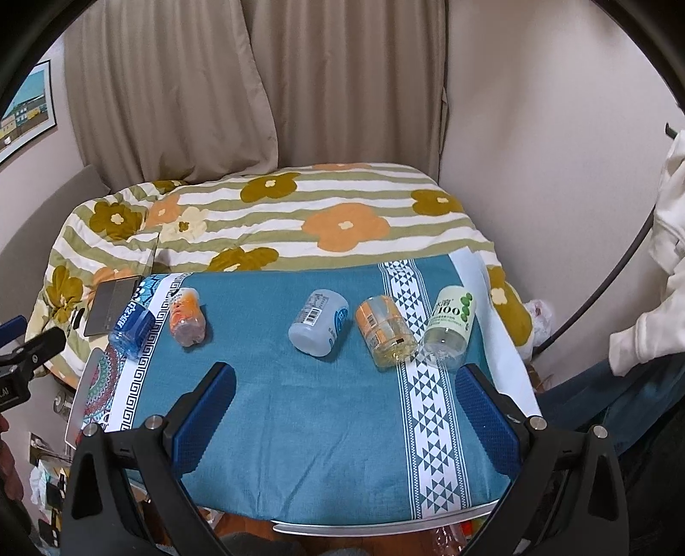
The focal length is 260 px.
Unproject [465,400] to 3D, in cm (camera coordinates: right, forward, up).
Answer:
(5.3, 9.9, -4.8)

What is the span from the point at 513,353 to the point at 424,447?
6.33 inches

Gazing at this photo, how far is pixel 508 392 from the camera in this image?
0.826 feet

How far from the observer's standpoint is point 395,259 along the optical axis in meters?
0.748

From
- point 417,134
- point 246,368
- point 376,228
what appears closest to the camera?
point 246,368

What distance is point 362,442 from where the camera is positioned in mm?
272

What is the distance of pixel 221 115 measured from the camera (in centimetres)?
101.2

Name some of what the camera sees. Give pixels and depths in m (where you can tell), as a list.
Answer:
- orange cup (385,332): 0.312 m
- green-labelled clear cup (448,327)
- pale blue cup (319,323): 0.321 m

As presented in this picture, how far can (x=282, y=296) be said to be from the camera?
43.1 centimetres

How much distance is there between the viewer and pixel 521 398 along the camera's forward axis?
23.8 cm

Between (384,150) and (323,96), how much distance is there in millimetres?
467

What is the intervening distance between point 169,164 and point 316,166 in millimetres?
912

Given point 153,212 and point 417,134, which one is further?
point 417,134

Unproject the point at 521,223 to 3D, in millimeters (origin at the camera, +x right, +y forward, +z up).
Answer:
(644, 769, 245)

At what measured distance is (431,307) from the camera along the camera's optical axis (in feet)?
1.339

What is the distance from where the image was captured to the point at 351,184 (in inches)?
41.96

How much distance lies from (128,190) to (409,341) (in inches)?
64.07

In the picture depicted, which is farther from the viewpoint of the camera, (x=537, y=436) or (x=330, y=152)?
(x=330, y=152)
